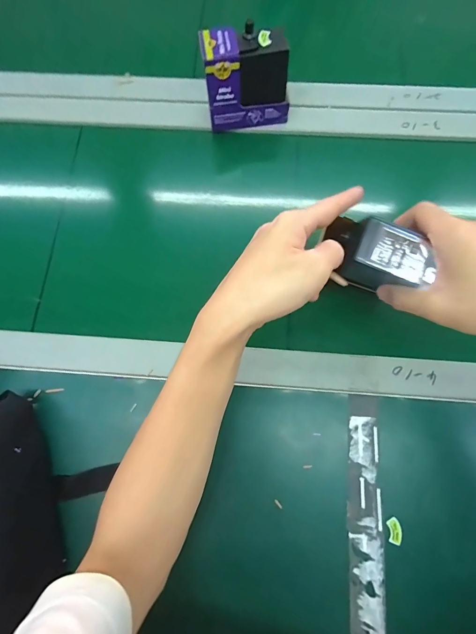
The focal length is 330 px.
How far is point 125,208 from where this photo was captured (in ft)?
3.89

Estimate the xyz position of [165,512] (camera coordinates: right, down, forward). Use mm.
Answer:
(-57, 153, 261)

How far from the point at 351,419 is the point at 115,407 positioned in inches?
10.25

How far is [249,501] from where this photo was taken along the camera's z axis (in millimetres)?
339

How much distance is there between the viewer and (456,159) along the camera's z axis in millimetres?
640

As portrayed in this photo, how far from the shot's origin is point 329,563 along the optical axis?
320mm

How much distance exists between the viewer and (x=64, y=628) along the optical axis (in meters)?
0.20

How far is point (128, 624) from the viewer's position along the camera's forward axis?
23.6 cm

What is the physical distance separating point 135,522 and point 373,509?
23.0 cm

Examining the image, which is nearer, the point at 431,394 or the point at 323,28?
the point at 431,394

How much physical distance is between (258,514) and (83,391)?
0.751ft

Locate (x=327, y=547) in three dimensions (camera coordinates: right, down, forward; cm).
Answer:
(8.7, 22.3, 32.3)

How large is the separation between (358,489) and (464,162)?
634 millimetres

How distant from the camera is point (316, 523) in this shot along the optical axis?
1.078 ft

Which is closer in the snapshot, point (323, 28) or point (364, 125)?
point (364, 125)

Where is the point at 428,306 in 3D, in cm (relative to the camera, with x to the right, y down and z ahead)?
(15.1, -0.8, 26.4)

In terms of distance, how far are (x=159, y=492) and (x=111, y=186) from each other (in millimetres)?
1118

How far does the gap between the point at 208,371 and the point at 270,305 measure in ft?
0.22

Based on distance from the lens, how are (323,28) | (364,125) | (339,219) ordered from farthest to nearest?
1. (323,28)
2. (364,125)
3. (339,219)

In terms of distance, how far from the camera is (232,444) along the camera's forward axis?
0.35 meters

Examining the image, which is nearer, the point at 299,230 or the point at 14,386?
the point at 299,230

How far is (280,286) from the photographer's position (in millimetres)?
229

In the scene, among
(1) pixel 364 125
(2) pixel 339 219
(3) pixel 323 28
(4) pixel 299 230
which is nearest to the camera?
(4) pixel 299 230
